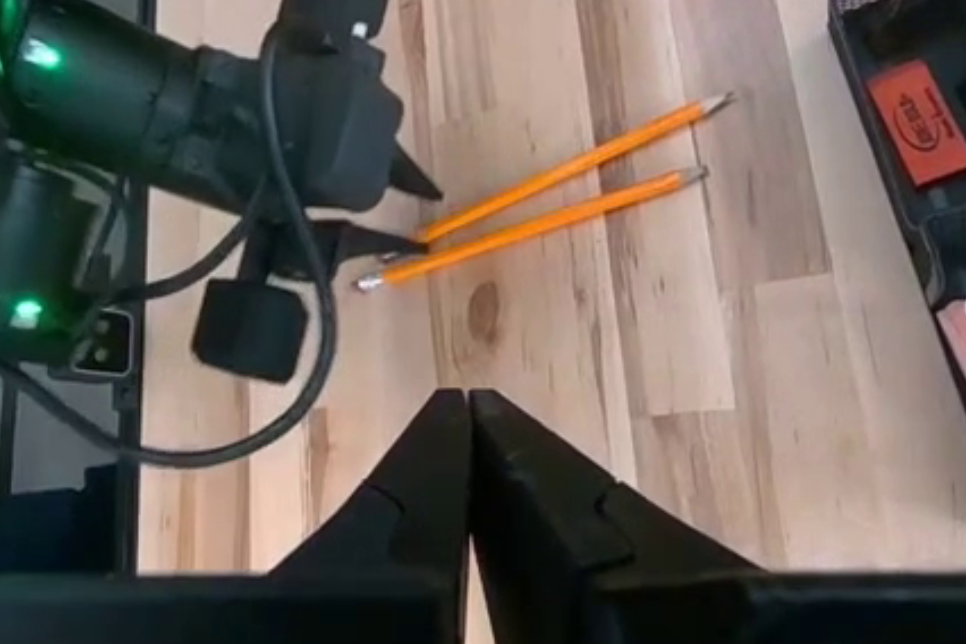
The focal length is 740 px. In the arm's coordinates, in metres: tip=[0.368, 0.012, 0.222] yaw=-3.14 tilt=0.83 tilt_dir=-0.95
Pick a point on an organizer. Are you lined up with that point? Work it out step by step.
Organizer: pixel (903, 17)
Spot straight below the gripper: (740, 472)
Error right in the image ≈ 0.081 m
Error up in the image ≈ 0.165 m
Image right, in the arm's axes = (cos(yaw), sin(yaw)) = (cos(-3.14), sin(-3.14)) = (-1.000, -0.002)
Image up, in the arm's axes = (-sin(yaw), cos(yaw)) = (0.002, -1.000)
Move = error right · image right + error up · image up = 0.081 · (-1.000, -0.002) + 0.165 · (0.002, -1.000) = (-0.081, -0.165) m
Goal = tip + move = (0.368, 0.012) + (-0.081, -0.165) = (0.287, -0.153) m
Length of the move = √((-0.081)² + (-0.165)²) = 0.184 m
Lined up (within 0.02 m)? 0.184 ≥ 0.02, so no
